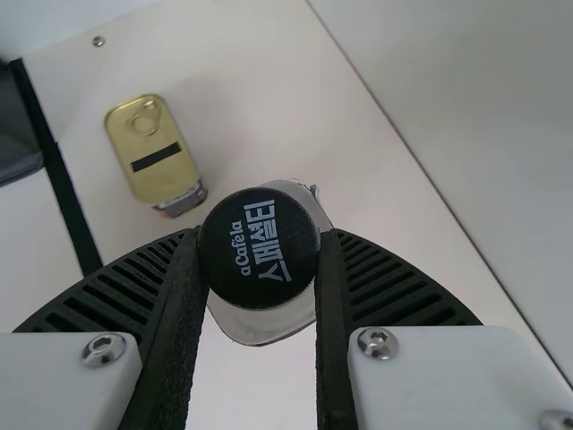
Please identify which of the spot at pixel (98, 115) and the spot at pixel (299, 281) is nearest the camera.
The spot at pixel (299, 281).
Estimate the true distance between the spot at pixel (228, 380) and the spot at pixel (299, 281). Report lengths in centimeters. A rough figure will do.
Approximately 22cm.
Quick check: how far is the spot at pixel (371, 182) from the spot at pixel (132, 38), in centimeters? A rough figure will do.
Approximately 30cm.
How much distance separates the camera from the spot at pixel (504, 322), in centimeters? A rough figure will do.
Approximately 30cm.
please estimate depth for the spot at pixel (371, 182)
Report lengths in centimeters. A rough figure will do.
Approximately 33cm.
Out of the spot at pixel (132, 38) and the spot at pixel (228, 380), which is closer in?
The spot at pixel (228, 380).
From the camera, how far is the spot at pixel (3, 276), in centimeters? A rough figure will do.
Approximately 30cm.
